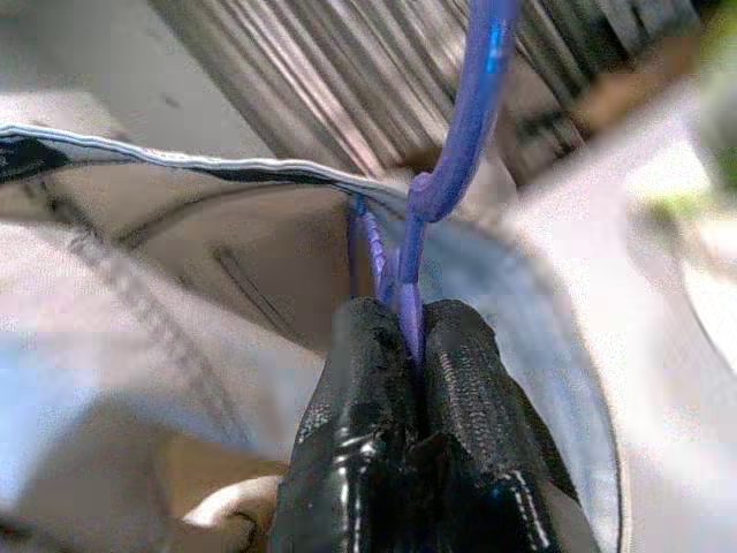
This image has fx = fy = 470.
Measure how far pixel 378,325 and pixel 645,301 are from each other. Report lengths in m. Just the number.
0.331

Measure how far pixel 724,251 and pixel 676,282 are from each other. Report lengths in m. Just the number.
0.056

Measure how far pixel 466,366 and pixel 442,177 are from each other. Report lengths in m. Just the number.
0.029

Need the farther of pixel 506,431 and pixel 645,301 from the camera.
pixel 645,301

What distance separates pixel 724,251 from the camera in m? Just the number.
0.281

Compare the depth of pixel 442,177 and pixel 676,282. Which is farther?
pixel 676,282

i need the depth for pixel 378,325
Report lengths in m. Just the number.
0.078

